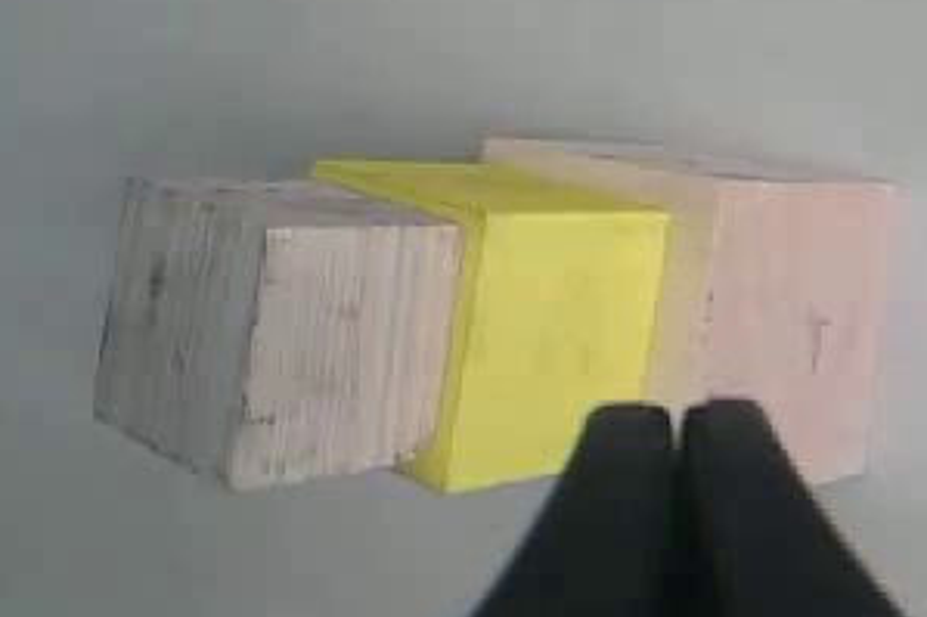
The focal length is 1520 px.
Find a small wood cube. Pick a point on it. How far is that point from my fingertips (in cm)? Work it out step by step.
Where the fingertips would meet: at (679, 518), depth ≈ 12.0 cm
Small wood cube: at (280, 314), depth ≈ 29.7 cm
Forward = object depth - fingertip depth = 29.7 - 12.0 = 17.7 cm
Right of the fingertips ≈ -7.5 cm
Down from the fingertips ≈ 1.0 cm
Straight-line distance = √(forward² + right² + down²) = √(17.7² + (-7.5)² + 1.0²) = 19.2 cm
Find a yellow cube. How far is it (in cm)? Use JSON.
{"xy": [562, 261], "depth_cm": 35.1}
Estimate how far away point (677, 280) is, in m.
0.373
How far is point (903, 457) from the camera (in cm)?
41.8
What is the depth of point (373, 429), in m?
0.315
